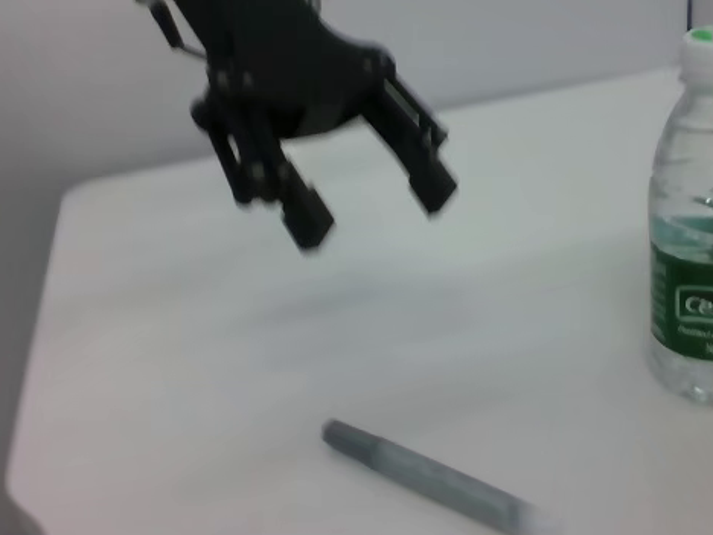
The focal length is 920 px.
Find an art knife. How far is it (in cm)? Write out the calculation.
Pixel: (434, 485)
Opposite edges: (433, 501), (449, 466)
Size in pixels = √((449 - 433)² + (501 - 466)²) = 38 px
True size ≈ 1.7 cm
Depth = focal length × true size / size in pixels = 920 × 1.7 / 38 = 41.2 cm
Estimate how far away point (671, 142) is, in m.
0.422
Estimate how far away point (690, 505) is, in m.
0.400
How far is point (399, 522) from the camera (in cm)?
40.8
